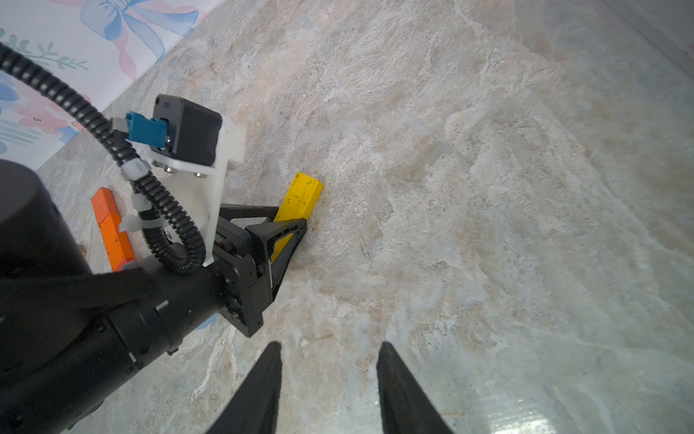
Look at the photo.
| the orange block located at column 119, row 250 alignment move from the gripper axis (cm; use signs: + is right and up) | -30.4, -10.7 |
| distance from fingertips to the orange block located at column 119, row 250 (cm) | 39.2 |
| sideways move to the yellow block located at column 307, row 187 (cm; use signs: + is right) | -2.8 |
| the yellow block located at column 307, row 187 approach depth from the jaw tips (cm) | 17.7 |
